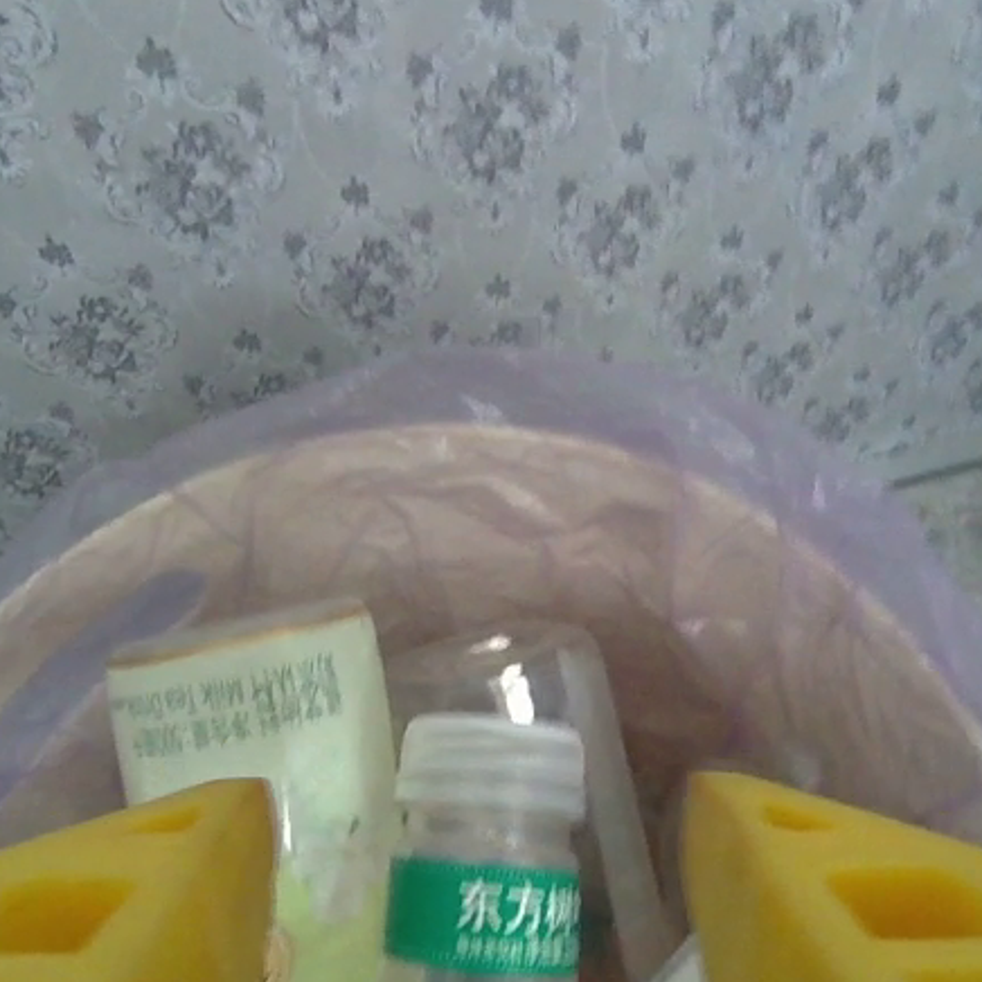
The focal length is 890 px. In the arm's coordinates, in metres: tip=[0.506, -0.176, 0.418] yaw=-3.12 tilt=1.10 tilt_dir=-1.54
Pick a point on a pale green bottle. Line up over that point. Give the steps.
Pale green bottle: at (262, 728)
Where the gripper would land: (484, 969)
Error right in the image: about -0.048 m
Error up in the image: about 0.046 m
Image right, in the arm's axes = (cos(yaw), sin(yaw)) = (cos(-3.12), sin(-3.12)) = (-1.000, -0.022)
Image up, in the arm's axes = (-sin(yaw), cos(yaw)) = (0.022, -1.000)
Move = error right * image right + error up * image up = -0.048 * (-1.000, -0.022) + 0.046 * (0.022, -1.000) = (0.049, -0.045) m
New position = tip + move = (0.506, -0.176) + (0.049, -0.045) = (0.555, -0.221) m
Length of the move = sqrt(0.049^2 + (-0.045)^2) = 0.067 m
Lined up before moving (within 0.02 m)? 0.067 >= 0.02, so no
